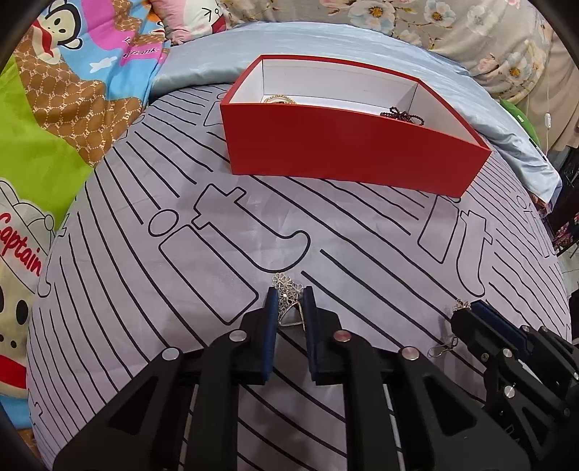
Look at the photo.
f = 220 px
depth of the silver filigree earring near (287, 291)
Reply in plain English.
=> The distance between the lens and the silver filigree earring near (287, 291) is 0.129 metres.
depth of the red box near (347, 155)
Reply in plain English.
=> The distance between the lens and the red box near (347, 155) is 0.154 metres.
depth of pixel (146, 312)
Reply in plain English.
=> The distance between the lens and pixel (146, 312) is 0.115 metres.
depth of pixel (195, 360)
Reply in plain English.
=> The distance between the lens and pixel (195, 360) is 0.069 metres.
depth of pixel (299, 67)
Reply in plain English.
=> The distance between the lens and pixel (299, 67) is 0.235 metres.
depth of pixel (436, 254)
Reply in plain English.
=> The distance between the lens and pixel (436, 254) is 0.144 metres.
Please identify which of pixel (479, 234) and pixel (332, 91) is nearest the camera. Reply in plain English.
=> Of the two, pixel (479, 234) and pixel (332, 91), the one nearest the camera is pixel (479, 234).
